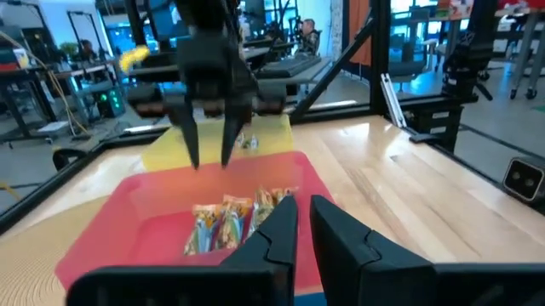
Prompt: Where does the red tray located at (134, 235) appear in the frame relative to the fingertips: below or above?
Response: below

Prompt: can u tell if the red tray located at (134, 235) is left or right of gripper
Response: left

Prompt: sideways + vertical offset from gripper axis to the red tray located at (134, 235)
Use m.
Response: left by 0.196 m; down by 0.167 m

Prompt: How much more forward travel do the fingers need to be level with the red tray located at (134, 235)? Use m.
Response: 0.208 m

